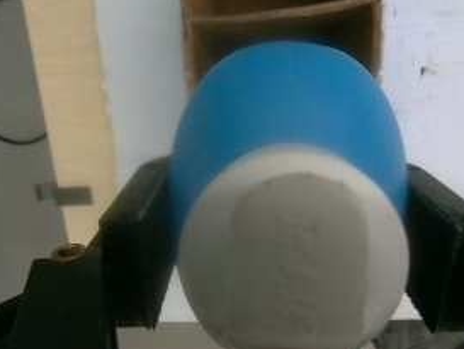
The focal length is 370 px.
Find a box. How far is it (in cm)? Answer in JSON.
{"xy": [250, 4], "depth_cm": 33.0}
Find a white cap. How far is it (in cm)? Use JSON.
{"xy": [294, 254], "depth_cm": 6.7}
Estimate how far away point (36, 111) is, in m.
1.03
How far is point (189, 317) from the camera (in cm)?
41.1
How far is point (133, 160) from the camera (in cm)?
37.9
